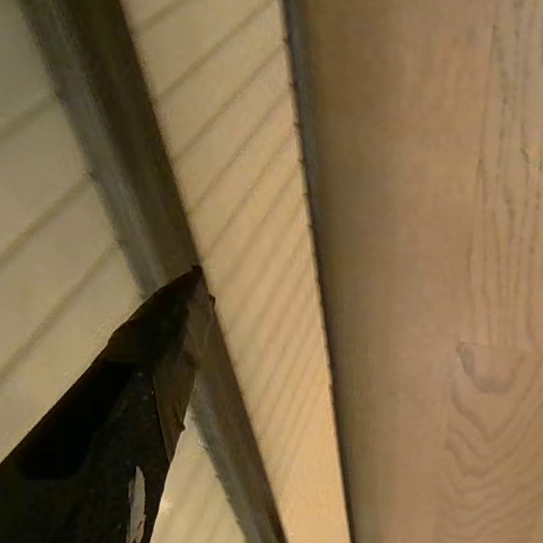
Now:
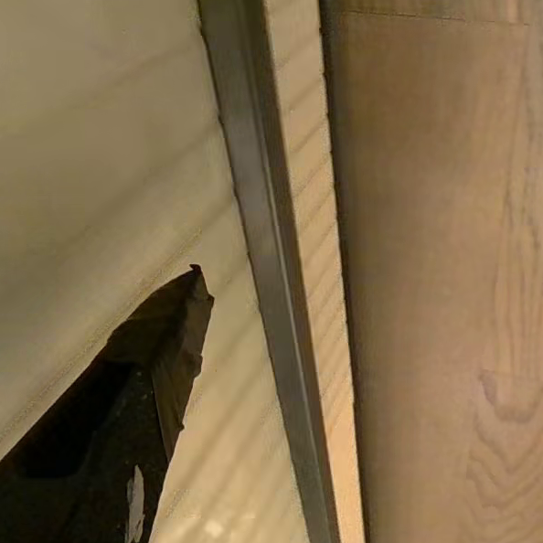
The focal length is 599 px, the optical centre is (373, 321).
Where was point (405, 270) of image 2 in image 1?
[377, 243]
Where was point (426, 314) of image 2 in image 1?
[400, 288]
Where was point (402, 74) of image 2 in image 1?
[367, 36]
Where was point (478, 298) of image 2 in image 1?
[453, 270]
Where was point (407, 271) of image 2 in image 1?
[379, 245]
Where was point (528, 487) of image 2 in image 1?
[508, 454]
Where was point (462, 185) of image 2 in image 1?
[433, 153]
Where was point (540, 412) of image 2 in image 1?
[518, 381]
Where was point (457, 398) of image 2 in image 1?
[434, 370]
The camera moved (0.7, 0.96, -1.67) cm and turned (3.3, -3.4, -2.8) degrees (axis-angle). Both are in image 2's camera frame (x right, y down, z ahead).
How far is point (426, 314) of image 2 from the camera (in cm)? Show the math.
Match in image 1: (400, 288)
Lens distortion: small
With the camera's turn undone = (400, 288) rotated by (-3.3, 3.4, 2.8) degrees = (436, 325)
Shift in y = 325 - 314 = 11 px
Pixels from centre = 325 - 321 = 4 px
Depth = (focal length * move down - pixels from centre * move ahead) / shift = (599 * 0.96 - 4 * (-1.67)) / 11 = (575.04 - (-6.68)) / 11 = 581.72 / 11 = 52.9 cm
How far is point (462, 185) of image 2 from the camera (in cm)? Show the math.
Match in image 1: (433, 153)
Lens distortion: small
With the camera's turn undone = (433, 153) rotated by (-3.3, 3.4, 2.8) degrees = (475, 192)
Shift in x = 475 - 462 = 13 px
Pixels from centre = 475 - 373 = 102 px
Depth = (focal length * move right - pixels from centre * move ahead) / shift = (599 * 0.7 - 102 * (-1.67)) / 13 = (419.3 - (-170.34)) / 13 = 589.64 / 13 = 45.4 cm
